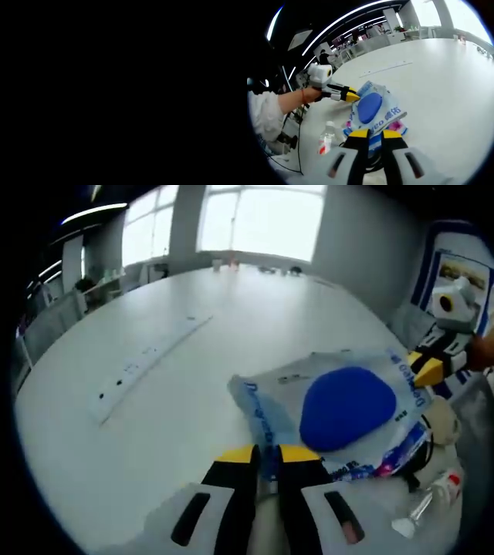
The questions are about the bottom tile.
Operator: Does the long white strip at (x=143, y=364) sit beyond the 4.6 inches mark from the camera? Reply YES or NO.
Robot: YES
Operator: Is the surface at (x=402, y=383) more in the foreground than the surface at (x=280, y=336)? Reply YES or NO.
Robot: YES
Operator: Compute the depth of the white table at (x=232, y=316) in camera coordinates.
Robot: The white table at (x=232, y=316) sits 13.1 inches from the camera.
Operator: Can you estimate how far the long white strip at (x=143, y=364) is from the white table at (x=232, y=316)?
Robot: The real-world distance between the white table at (x=232, y=316) and the long white strip at (x=143, y=364) is approximately 8.2 inches.
